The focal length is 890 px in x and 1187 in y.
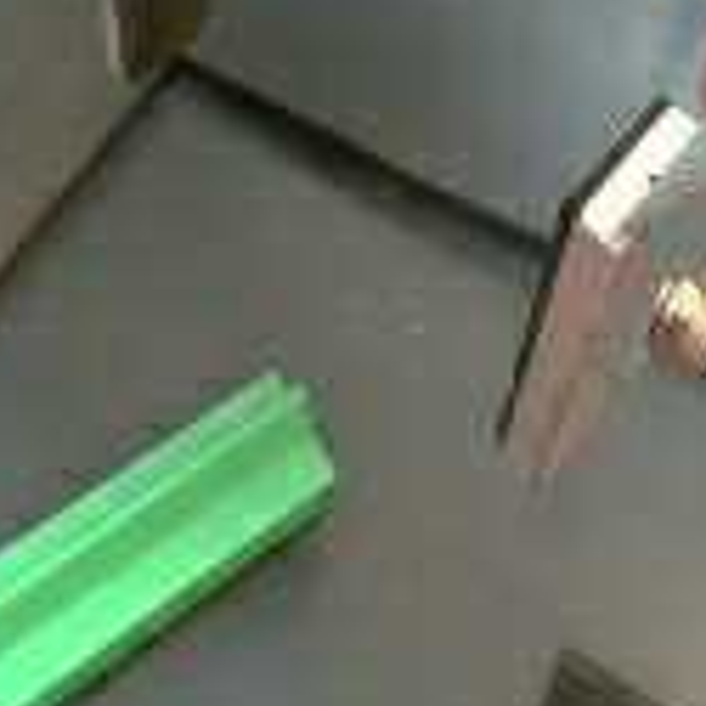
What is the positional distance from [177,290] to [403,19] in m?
0.110

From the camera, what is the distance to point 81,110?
1.058 ft

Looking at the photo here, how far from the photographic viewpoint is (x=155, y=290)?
305 millimetres

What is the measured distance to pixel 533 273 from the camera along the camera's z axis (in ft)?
1.045

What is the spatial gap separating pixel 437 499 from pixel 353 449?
29 millimetres

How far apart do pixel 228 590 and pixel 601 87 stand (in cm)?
17.6

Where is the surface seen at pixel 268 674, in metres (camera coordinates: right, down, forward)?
(-0.023, 0.067, 0.241)

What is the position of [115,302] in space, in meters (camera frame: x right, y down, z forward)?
(-0.083, -0.013, 0.302)

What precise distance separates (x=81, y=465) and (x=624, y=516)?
0.166 meters

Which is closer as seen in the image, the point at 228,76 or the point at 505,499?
the point at 505,499

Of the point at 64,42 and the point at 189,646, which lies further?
the point at 64,42

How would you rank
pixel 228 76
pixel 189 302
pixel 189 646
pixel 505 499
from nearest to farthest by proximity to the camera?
pixel 189 646, pixel 505 499, pixel 189 302, pixel 228 76

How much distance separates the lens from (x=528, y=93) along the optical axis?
0.314m

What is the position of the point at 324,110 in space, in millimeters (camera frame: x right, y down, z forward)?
(-11, -69, 337)

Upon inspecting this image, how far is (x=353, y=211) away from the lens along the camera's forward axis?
0.329 m

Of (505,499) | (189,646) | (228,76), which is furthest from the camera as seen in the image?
(228,76)

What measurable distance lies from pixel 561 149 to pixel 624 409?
2.77 inches

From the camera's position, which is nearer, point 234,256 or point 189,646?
point 189,646

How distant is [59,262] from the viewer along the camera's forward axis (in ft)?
1.014

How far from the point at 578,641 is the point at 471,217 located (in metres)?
0.127

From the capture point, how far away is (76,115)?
321 mm

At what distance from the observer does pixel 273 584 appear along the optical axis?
0.834 feet

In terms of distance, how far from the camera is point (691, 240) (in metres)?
0.107
